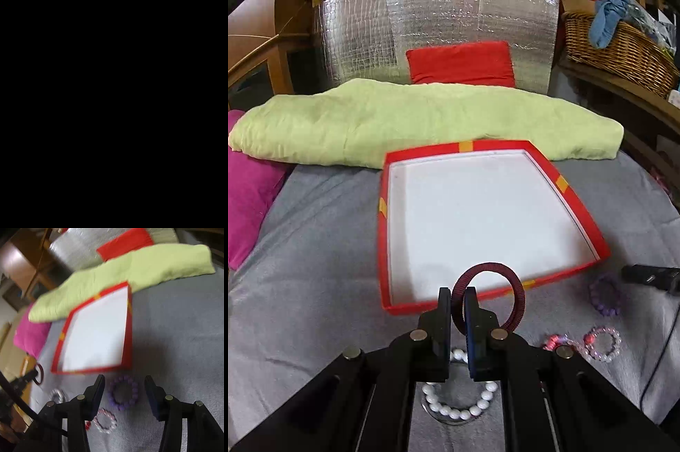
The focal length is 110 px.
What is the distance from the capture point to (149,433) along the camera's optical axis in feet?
0.318

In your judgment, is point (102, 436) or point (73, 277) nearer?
point (102, 436)

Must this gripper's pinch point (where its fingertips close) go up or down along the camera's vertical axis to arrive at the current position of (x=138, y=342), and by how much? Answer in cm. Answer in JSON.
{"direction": "up", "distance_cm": 4.3}

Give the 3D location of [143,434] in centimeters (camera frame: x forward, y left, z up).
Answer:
(10.0, -4.1, -13.3)

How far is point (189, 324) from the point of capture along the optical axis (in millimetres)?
154

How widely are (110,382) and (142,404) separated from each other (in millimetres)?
71

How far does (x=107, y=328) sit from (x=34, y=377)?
0.219 m

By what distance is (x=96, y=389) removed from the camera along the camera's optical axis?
89 mm

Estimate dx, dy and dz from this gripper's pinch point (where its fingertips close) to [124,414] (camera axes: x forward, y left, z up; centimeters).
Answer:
(0.9, -0.2, -6.7)

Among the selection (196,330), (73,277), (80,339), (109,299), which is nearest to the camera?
(196,330)

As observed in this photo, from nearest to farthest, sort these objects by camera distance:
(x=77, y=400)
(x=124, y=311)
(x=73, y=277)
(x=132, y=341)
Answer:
(x=77, y=400) → (x=132, y=341) → (x=124, y=311) → (x=73, y=277)

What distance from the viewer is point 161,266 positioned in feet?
0.743

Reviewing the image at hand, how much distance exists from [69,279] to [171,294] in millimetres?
652

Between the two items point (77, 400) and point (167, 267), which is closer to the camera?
point (77, 400)

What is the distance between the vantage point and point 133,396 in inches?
5.65

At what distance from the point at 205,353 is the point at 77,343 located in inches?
12.41

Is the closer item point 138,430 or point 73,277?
point 138,430

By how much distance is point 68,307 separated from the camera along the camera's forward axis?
40.2 cm

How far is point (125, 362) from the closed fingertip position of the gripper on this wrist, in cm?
3.5

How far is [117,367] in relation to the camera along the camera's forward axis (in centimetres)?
16.4

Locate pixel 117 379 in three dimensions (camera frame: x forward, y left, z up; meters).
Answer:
(0.175, -0.010, -0.068)

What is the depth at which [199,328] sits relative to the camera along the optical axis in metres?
0.139

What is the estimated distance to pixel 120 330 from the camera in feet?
0.745

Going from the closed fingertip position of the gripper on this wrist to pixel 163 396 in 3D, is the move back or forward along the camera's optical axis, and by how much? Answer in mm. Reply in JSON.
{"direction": "back", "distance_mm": 53}

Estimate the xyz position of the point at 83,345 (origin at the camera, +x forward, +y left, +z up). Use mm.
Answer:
(279, 78, -16)

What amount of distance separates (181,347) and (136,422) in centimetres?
13.7

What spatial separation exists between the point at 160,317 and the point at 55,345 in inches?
15.96
